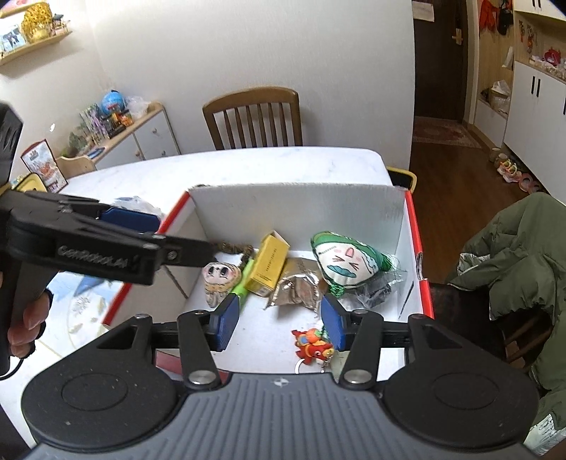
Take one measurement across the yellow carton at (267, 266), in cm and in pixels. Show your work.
Physical size ≈ 8.3 cm
Endpoints: (257, 294), (279, 235)
Size in the image = √((279 − 257)² + (294 − 235)²) = 63 px
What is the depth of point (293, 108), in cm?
103.0
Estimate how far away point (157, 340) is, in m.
0.081
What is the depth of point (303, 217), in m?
0.330
